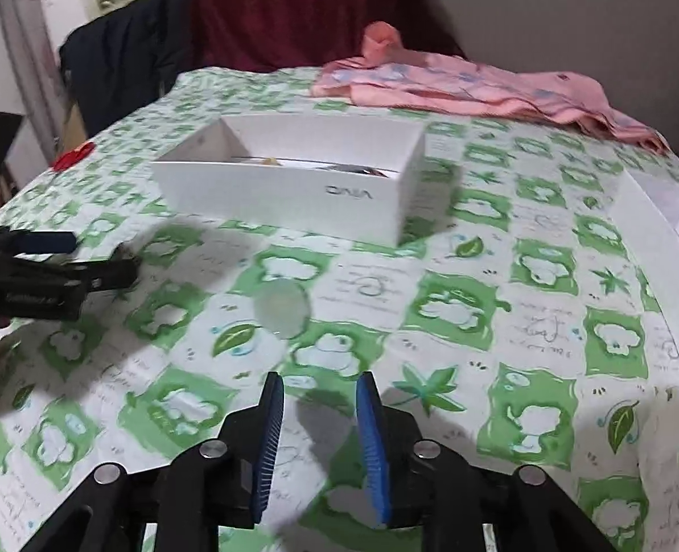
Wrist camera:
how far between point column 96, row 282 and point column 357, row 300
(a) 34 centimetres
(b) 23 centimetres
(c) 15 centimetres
(c)

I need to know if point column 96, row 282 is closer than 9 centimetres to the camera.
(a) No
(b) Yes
(a)

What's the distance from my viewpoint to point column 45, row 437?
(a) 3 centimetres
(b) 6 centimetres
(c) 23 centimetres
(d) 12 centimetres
(d)

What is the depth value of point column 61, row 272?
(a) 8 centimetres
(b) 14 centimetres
(b)

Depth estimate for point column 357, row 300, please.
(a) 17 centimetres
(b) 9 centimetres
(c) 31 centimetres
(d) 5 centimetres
(a)

